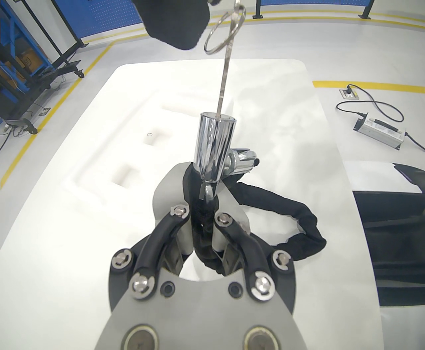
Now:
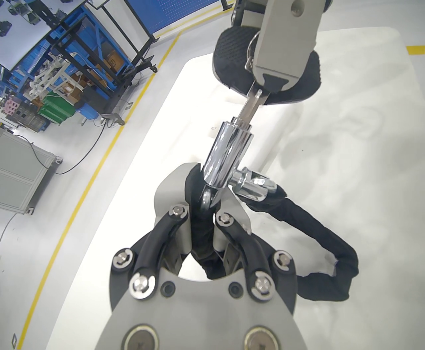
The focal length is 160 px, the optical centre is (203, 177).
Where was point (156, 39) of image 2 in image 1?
[84, 44]
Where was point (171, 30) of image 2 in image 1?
[103, 39]
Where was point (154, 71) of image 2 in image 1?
[80, 76]
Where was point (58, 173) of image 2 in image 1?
out of view
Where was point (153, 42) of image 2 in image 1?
[81, 47]
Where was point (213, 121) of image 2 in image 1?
[149, 128]
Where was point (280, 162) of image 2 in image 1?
hidden
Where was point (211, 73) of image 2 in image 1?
[147, 80]
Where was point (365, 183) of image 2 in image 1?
[291, 185]
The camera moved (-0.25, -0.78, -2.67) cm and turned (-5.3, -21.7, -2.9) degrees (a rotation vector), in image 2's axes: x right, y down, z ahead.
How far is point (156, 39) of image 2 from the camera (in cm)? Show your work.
Match in image 1: (84, 44)
Lens distortion: too large to triangulate
Estimated depth ≈ 301.9 cm
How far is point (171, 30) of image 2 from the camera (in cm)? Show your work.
Match in image 1: (103, 39)
Lens distortion: too large to triangulate
Estimated depth ≈ 285.9 cm
